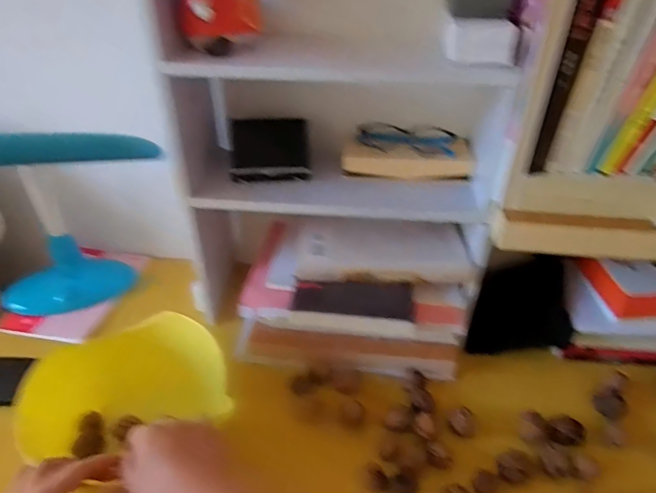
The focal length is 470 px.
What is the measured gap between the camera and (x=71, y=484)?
41.0 cm

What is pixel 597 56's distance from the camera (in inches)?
17.62

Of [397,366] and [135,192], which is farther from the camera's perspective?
[135,192]

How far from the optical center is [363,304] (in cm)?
61.0

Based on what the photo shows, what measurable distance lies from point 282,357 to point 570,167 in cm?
41.8

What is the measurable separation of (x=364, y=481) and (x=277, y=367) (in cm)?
18.0

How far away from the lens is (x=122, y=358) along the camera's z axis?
599 mm

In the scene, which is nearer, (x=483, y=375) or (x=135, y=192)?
(x=483, y=375)

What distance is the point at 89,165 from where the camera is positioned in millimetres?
729

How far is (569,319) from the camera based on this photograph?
637mm

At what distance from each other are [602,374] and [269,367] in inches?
17.02

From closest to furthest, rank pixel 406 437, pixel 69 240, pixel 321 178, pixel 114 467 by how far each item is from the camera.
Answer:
pixel 114 467 → pixel 406 437 → pixel 321 178 → pixel 69 240

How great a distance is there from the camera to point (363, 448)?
55.2 centimetres

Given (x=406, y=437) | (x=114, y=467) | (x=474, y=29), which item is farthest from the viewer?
(x=406, y=437)

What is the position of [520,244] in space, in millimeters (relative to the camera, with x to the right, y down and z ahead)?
(217, -2, 535)

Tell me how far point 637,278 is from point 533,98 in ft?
1.04

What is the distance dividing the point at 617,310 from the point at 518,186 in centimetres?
25.1

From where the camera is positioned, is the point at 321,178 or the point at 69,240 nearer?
the point at 321,178

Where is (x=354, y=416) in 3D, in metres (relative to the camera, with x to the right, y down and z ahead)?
(0.033, 0.209, 0.584)

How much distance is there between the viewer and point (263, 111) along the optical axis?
663 millimetres

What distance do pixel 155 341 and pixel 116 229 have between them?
294mm

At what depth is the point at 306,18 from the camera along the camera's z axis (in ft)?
2.27

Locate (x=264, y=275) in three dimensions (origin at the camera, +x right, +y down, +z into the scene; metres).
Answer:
(-0.087, 0.040, 0.650)
